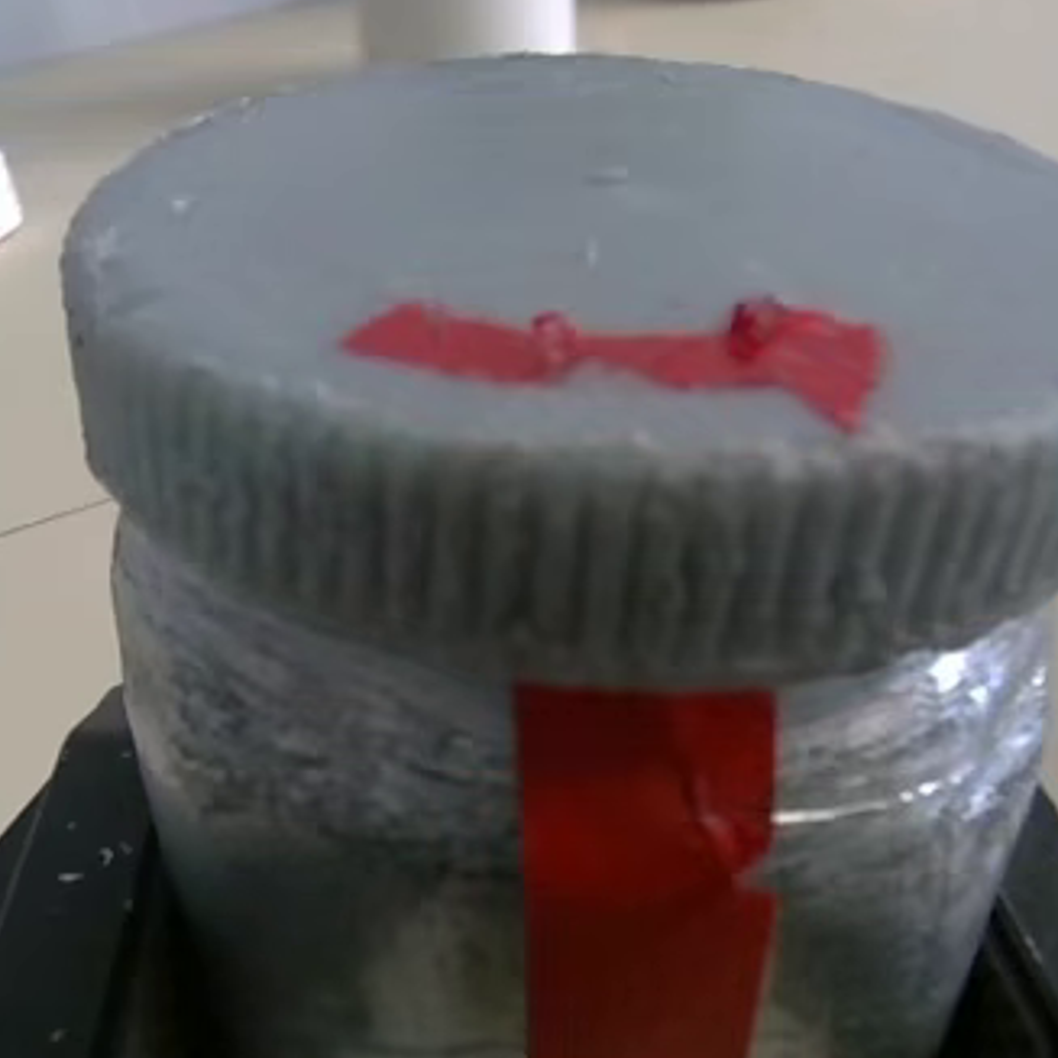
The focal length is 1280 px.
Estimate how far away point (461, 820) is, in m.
0.05
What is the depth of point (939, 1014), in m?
0.06
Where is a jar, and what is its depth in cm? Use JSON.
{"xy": [761, 694], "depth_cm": 5.2}
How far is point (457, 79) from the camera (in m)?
0.07
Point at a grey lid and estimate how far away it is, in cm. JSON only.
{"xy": [684, 218], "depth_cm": 6.1}
